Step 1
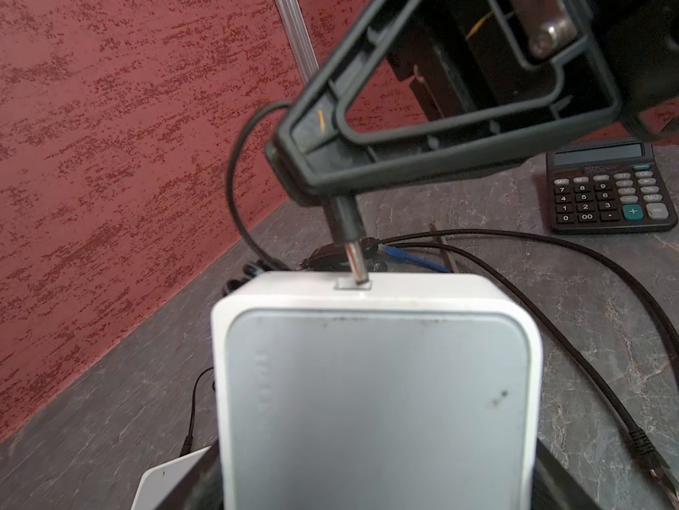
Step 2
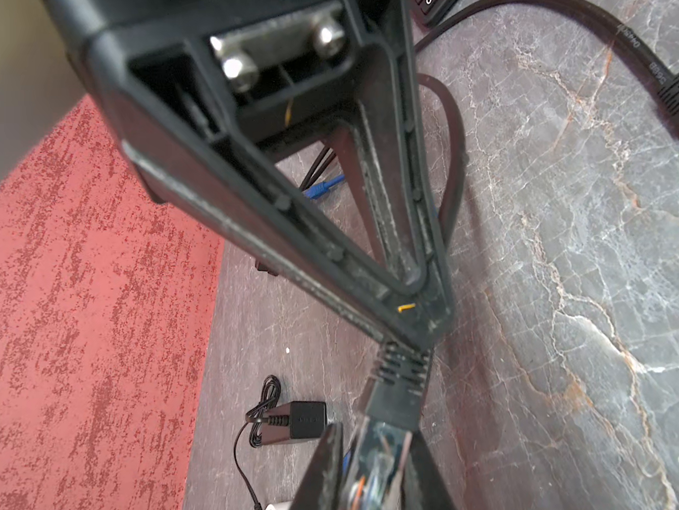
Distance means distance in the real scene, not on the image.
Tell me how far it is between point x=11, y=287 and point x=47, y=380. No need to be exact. It's about 13 centimetres.
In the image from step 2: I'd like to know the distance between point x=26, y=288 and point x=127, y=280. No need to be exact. My estimate is 12 centimetres.
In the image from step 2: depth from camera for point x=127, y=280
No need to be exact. Roughly 59 centimetres from the viewpoint.
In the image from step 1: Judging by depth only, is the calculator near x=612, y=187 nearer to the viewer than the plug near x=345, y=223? Nope
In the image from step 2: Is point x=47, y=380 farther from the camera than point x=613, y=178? Yep
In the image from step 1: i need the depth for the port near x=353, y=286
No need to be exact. It's 8 centimetres away.
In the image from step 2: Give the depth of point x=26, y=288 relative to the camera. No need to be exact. That's 52 centimetres.
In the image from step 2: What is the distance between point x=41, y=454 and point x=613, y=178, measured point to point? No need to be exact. That's roughly 66 centimetres.
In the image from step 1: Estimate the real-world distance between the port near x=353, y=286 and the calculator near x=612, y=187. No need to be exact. Roughly 45 centimetres.
